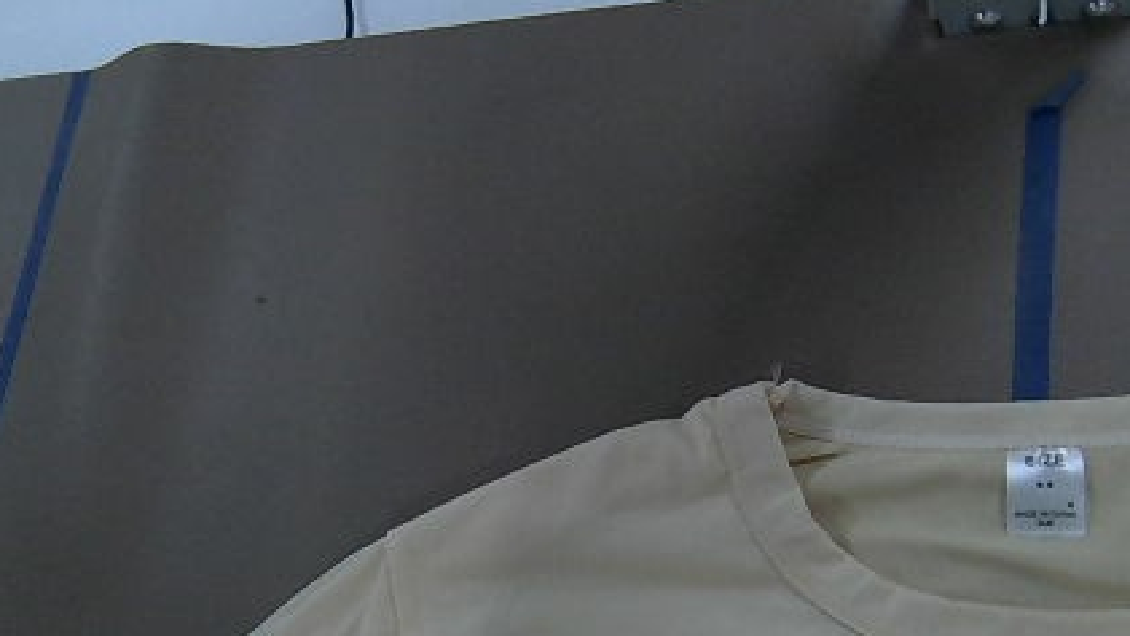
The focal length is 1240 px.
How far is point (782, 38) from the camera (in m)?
0.434
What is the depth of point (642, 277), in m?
0.425
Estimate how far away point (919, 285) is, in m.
0.389
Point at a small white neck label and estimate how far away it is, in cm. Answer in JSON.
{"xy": [1042, 476], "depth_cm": 35.5}
